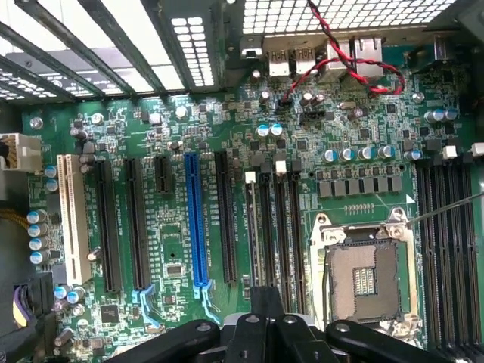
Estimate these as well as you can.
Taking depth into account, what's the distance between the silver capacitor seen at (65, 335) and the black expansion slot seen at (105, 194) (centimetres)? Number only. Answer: 10.0
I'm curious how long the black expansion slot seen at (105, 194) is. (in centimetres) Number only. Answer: 8.9
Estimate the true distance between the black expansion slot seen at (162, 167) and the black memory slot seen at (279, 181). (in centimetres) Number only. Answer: 7.9
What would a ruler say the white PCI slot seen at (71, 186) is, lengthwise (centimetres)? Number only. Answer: 8.5
